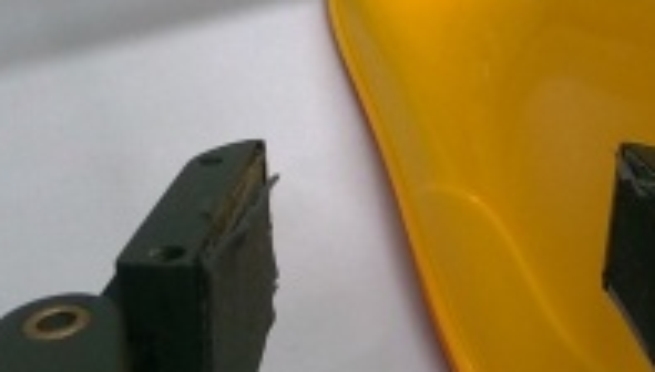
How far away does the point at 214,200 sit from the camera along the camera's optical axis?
92 millimetres

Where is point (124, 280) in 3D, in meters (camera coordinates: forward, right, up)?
(0.079, -0.021, -0.010)

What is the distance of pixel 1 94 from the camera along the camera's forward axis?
193mm

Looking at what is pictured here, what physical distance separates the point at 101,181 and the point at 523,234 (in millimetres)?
107

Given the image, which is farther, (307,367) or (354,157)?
(354,157)

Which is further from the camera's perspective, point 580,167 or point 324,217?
point 324,217

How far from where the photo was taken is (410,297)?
195mm

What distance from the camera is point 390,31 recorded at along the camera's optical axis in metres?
0.21

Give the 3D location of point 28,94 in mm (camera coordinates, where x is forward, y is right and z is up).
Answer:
(195, -77, 23)

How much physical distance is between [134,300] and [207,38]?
154 millimetres

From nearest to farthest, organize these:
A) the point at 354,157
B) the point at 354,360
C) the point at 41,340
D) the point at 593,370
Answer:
the point at 41,340
the point at 593,370
the point at 354,360
the point at 354,157

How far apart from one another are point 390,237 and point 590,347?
0.212ft

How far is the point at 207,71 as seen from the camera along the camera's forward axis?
215mm

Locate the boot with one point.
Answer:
(623, 24)

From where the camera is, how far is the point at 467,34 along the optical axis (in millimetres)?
195

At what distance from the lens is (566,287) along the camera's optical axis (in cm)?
16.3

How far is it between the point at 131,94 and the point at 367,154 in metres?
0.07

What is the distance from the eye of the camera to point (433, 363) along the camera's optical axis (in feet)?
0.61
